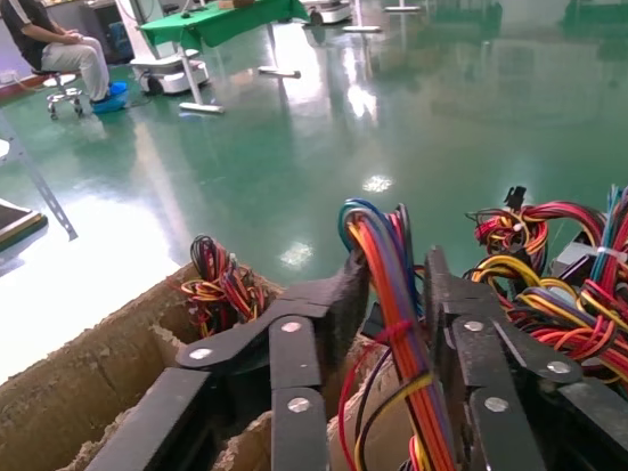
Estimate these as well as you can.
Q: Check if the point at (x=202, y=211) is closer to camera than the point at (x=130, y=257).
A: No.
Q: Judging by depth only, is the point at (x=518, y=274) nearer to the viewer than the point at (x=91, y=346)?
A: Yes.
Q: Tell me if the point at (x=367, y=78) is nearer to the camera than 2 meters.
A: No.
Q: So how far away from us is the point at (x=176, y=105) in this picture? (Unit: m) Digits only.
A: 4.5
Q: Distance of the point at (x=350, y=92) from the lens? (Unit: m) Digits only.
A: 3.9
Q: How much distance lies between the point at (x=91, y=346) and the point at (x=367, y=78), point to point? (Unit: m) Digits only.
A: 3.9
